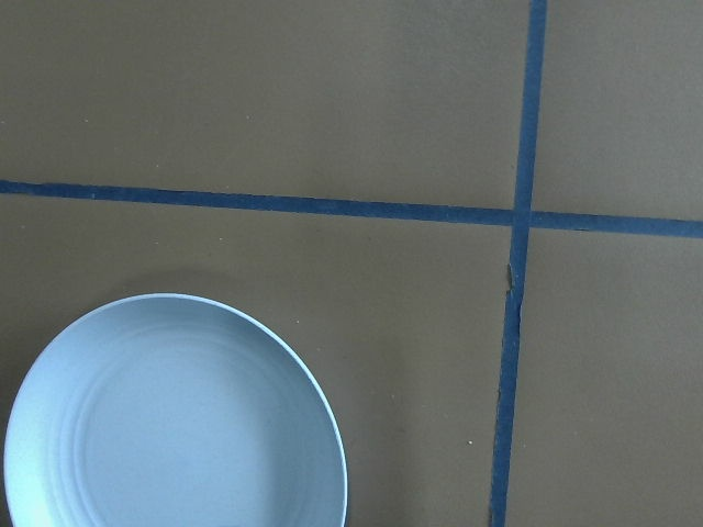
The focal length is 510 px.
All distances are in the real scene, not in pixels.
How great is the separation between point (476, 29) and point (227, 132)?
0.563 feet

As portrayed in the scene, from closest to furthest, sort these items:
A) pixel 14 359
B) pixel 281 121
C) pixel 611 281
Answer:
pixel 611 281 < pixel 281 121 < pixel 14 359

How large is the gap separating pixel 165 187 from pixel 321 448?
20.1 centimetres

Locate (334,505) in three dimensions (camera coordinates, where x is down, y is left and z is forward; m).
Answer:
(0.148, 0.011, 0.308)

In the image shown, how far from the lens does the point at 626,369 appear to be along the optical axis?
1.001 feet

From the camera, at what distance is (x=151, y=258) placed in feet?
1.143

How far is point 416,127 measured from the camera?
32.1 cm

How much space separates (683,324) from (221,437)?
29.7 cm

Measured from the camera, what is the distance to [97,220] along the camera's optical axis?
1.159ft

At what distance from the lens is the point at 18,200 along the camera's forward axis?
1.184 ft

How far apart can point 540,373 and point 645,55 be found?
0.660 ft

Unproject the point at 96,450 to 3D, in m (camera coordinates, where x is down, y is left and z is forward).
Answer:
(0.128, 0.174, 0.344)

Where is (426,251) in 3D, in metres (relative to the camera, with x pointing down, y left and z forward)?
(-0.006, -0.047, 0.321)

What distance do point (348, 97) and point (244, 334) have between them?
166 mm

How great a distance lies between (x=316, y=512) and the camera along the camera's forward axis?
0.316 m

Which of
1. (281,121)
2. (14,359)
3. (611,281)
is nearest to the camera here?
(611,281)

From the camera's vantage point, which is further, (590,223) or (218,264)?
(218,264)

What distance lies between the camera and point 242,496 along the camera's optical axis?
33.4 centimetres

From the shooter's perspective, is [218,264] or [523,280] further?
[218,264]

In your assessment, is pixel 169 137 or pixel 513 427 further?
pixel 169 137

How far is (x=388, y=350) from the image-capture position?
1.068 feet

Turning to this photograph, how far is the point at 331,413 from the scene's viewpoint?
30.5 centimetres

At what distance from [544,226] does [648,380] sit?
11.1 cm
